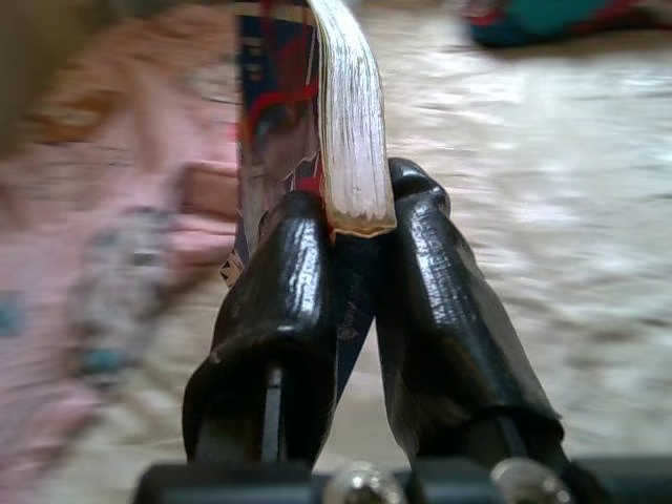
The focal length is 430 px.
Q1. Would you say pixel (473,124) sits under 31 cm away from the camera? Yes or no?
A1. No.

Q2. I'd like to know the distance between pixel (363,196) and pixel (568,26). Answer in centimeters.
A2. 108.9 cm.

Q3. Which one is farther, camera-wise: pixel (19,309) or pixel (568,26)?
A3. Pixel (568,26).

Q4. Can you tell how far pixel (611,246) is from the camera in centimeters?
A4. 53.3 cm.

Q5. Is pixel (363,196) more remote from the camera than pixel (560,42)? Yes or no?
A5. No.

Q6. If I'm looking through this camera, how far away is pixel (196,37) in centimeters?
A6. 100.7 cm.

